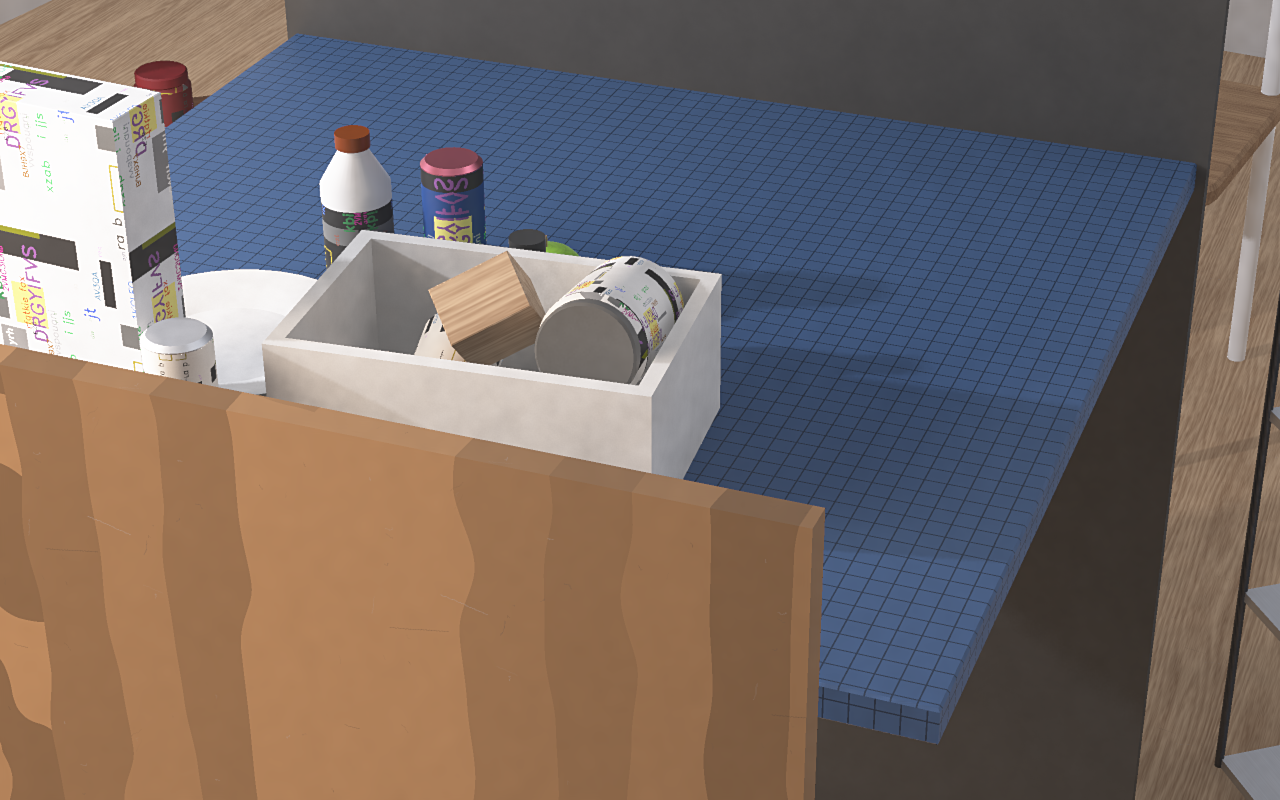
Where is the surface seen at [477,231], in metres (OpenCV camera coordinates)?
(-0.138, -0.143, 2.082)

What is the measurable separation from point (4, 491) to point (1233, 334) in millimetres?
2874

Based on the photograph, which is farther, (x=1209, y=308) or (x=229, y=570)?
(x=1209, y=308)

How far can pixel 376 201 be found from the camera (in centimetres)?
207.9

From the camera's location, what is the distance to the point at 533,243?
1.963 meters

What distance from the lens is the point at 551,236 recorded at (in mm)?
2240

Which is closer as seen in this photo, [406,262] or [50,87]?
[50,87]

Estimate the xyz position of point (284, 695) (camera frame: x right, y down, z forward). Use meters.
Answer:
(-0.197, 0.163, 1.354)

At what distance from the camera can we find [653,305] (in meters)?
1.834

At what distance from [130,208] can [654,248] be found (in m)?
0.579

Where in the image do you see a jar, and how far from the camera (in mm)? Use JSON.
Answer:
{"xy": [610, 322], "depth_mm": 1778}

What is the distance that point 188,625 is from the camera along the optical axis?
1.356 meters

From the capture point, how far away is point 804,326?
2.084 m

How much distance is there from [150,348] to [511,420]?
0.880 ft

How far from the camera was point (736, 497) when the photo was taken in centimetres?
119.3

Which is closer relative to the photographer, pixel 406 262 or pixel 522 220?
pixel 406 262

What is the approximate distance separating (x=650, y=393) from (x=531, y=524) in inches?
20.48

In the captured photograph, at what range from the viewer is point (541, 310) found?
6.081 ft
